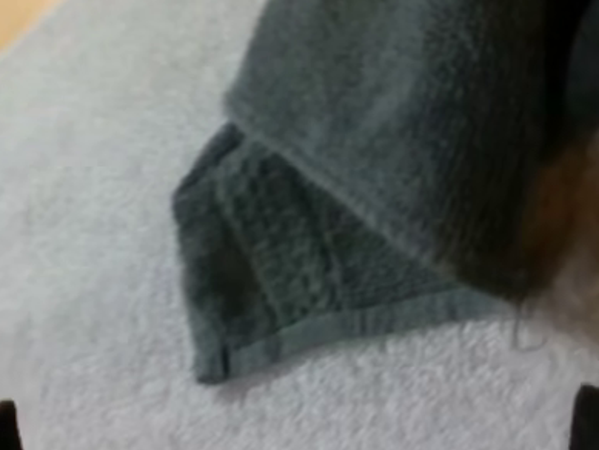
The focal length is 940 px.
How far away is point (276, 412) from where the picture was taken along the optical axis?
28.5 centimetres

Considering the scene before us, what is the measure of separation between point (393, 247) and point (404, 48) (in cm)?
5.7

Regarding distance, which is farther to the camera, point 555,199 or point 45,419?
point 45,419

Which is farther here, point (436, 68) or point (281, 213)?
point (281, 213)

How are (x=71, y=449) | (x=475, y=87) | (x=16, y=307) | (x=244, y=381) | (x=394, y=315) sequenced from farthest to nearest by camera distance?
(x=16, y=307), (x=71, y=449), (x=244, y=381), (x=394, y=315), (x=475, y=87)

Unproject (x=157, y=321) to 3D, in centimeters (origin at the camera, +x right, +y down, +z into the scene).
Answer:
(-5.1, 3.5, 33.4)

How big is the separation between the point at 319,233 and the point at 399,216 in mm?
55

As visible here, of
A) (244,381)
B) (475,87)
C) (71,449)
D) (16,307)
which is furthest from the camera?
(16,307)

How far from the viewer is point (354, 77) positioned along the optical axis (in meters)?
0.24

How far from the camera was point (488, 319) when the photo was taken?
242 mm

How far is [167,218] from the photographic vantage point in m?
0.34

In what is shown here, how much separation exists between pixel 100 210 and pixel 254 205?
11.3 cm

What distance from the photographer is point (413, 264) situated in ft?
0.84

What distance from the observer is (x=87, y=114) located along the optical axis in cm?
39.5

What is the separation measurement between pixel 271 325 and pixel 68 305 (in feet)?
0.40

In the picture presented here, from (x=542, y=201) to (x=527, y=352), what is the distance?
3.8 cm

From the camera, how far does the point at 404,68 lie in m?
0.23

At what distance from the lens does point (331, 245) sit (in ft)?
0.89

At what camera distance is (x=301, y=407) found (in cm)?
27.9

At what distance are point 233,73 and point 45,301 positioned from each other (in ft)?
0.43

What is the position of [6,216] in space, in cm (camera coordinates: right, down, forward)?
(-13.4, -0.4, 42.3)

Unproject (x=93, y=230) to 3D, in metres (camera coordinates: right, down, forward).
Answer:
(-0.083, 0.002, 0.374)

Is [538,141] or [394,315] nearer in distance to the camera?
[538,141]
